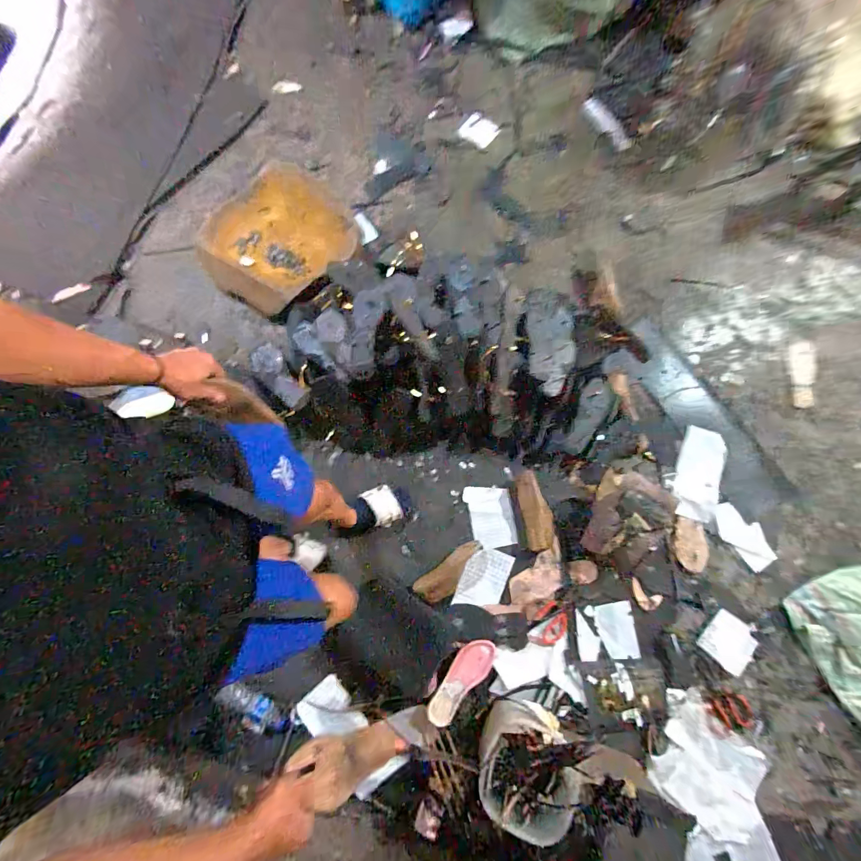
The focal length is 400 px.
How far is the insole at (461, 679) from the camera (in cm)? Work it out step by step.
Edges: (487, 640), (436, 728)
True span ≈ 27.9 cm
Apparent span = √((487 - 436)² + (728 - 640)²) = 102 px
Depth = focal length · true span / apparent span = 400 · 27.9 / 102 = 109.4 cm
